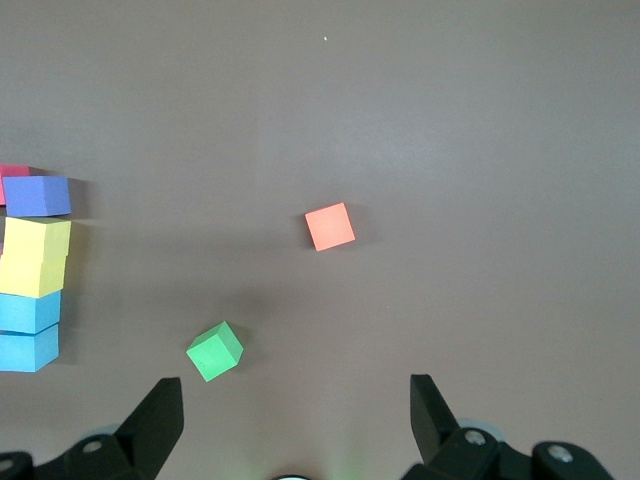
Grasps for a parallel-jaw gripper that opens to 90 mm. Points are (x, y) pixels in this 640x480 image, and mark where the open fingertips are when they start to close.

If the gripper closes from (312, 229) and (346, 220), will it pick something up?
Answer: No

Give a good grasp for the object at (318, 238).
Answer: [[305, 232], [353, 217]]

